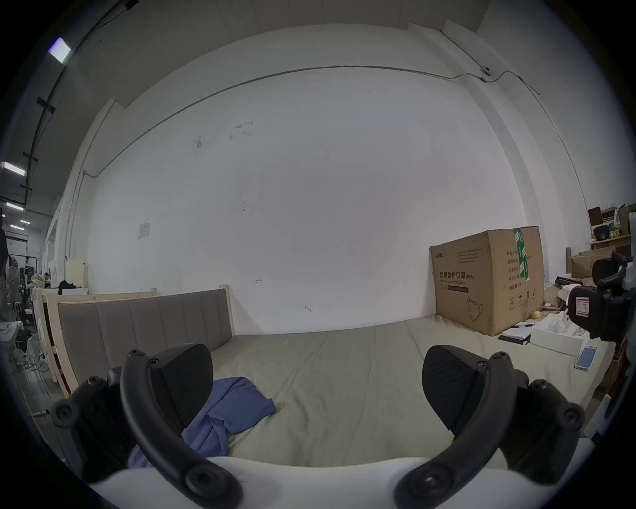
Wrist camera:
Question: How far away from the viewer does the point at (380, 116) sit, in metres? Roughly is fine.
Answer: Around 1.35 m.

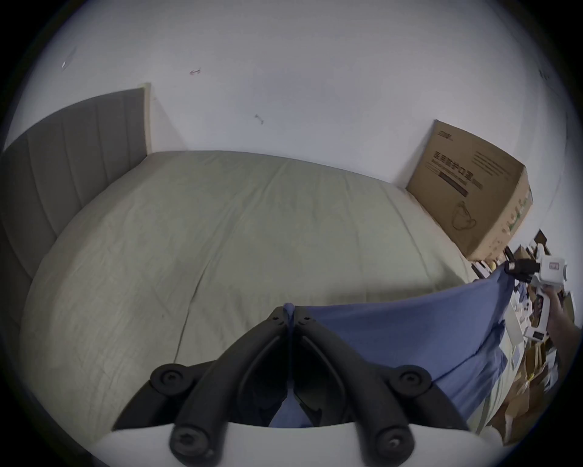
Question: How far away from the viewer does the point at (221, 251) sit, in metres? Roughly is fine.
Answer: Around 0.29 m.

